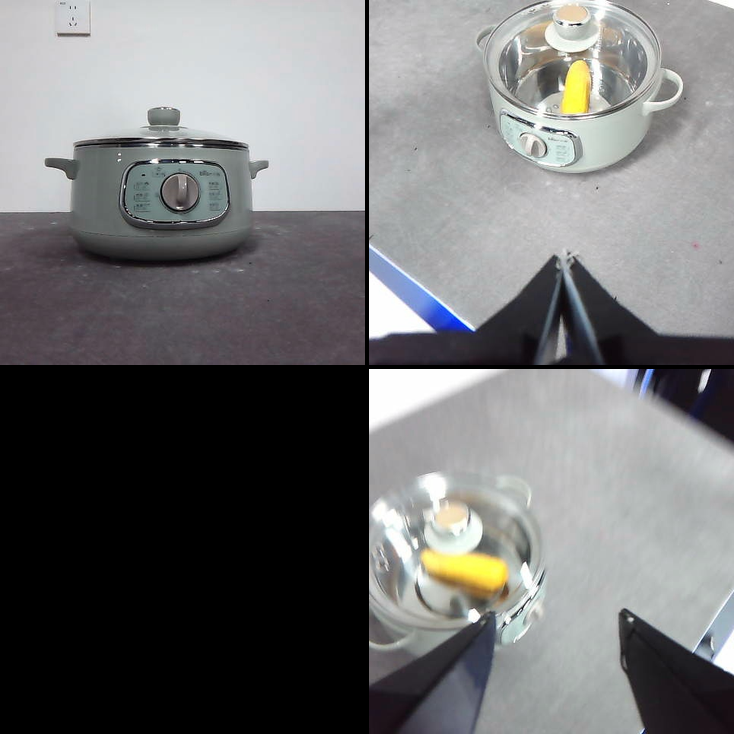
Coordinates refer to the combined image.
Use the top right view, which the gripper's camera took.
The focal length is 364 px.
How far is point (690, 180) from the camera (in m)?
0.546
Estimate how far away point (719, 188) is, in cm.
53.8
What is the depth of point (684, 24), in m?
0.729
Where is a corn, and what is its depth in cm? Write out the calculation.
Pixel: (578, 87)
Edge pixels: (564, 86), (589, 87)
Size in the image = sqrt((589 - 564)^2 + (87 - 86)^2) = 25 px
Real size ≈ 4.0 cm
Distance = focal length * real size / size in the image = 364 * 4.0 / 25 = 58.2 cm
